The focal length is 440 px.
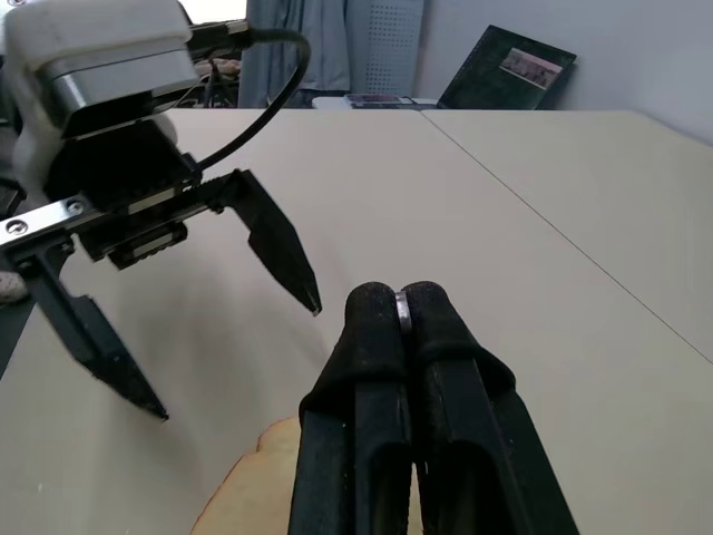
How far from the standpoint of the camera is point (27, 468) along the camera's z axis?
0.610ft

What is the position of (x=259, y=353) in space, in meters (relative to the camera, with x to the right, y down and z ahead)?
(-0.052, 0.048, 0.244)

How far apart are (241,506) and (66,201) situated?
13.3 cm

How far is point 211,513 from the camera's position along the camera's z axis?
172 millimetres

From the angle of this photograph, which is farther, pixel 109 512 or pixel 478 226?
pixel 478 226

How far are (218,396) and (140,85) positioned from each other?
0.500 feet

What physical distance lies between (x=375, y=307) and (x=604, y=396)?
8.59 inches

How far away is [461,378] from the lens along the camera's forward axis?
0.06 meters

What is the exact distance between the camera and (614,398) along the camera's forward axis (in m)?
0.24

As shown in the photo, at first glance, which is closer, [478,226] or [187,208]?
[187,208]

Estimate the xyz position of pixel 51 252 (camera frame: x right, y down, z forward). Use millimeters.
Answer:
(-107, -5, 154)

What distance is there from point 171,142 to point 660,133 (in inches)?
29.20

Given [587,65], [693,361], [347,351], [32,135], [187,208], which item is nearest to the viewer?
[347,351]

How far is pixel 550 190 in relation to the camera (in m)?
0.46

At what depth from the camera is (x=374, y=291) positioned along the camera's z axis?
0.09m

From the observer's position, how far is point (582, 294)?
31.9 centimetres

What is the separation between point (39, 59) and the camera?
11.1 cm

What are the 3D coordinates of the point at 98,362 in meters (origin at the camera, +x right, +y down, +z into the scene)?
(-0.086, 0.032, 0.148)

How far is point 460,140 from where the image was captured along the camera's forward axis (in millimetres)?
561

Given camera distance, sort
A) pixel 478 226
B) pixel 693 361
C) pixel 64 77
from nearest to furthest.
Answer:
pixel 64 77 < pixel 693 361 < pixel 478 226

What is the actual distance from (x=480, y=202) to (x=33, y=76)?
1.217 ft

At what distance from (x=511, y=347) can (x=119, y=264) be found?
221 mm
